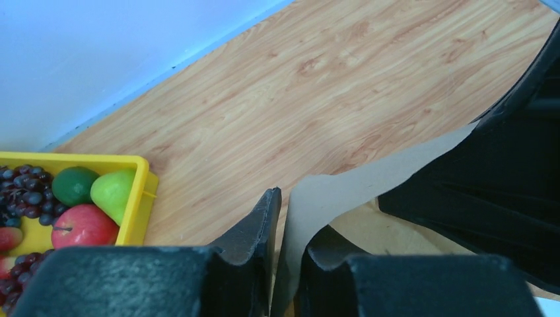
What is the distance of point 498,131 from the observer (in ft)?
0.319

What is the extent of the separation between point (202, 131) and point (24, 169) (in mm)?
309

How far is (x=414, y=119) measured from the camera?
1.396ft

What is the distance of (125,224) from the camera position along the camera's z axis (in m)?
0.387

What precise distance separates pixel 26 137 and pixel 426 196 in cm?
68.4

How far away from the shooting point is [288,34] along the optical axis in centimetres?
53.0

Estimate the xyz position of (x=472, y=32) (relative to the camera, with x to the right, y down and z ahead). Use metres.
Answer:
(0.304, -0.208, 0.458)

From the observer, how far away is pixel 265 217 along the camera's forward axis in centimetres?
10.2

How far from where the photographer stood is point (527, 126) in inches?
3.55

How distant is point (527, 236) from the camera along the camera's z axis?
103 mm

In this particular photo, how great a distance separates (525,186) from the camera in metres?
0.099

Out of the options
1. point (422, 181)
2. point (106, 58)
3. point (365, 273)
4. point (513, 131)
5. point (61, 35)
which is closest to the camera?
point (365, 273)

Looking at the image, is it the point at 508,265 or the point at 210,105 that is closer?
the point at 508,265

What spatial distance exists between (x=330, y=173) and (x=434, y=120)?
17.2cm

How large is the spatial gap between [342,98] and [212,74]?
0.801 feet

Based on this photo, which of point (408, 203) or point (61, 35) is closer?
point (408, 203)

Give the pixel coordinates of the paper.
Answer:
(370, 181)

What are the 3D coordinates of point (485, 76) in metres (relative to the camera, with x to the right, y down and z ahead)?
(0.304, -0.129, 0.428)
